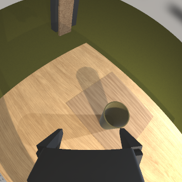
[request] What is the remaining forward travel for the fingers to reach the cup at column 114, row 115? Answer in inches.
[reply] That'd be 7.8 in.
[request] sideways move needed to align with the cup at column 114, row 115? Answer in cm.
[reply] It's 7.0 cm right.
